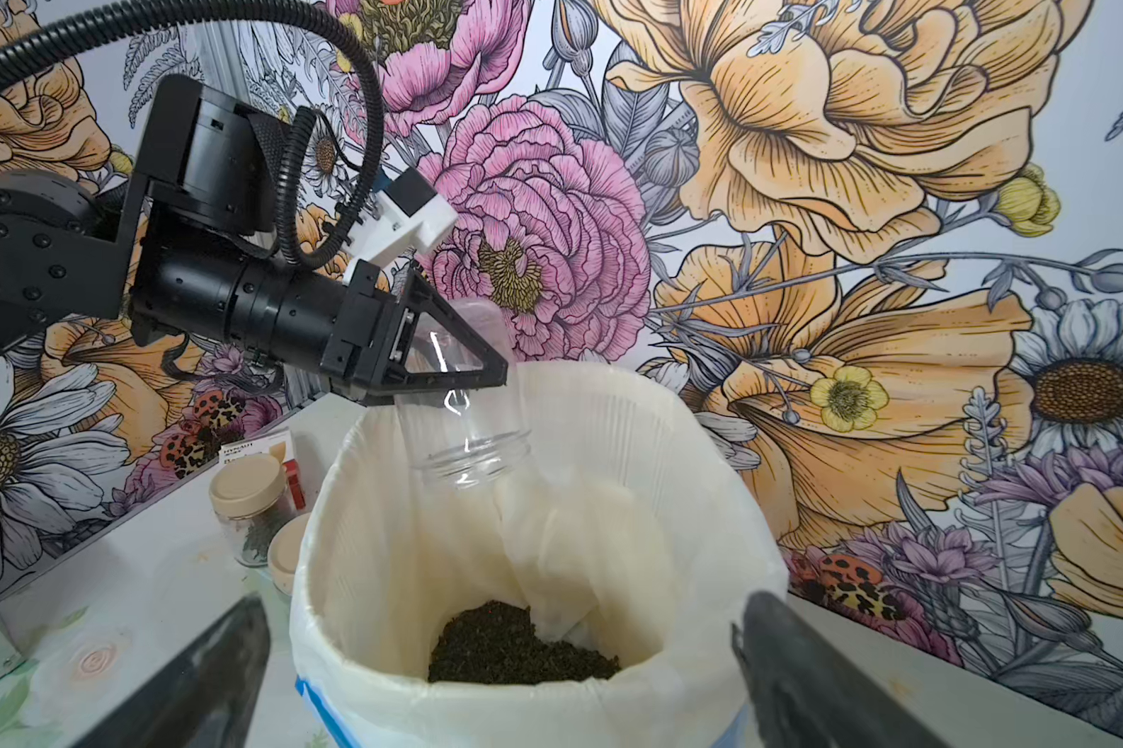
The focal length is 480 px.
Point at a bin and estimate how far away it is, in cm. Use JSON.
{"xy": [690, 436], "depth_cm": 31.9}
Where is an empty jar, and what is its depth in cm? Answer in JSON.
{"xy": [479, 432], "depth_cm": 30.4}
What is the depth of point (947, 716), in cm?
44.2
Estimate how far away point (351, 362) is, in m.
0.257
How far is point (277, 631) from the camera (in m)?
0.521
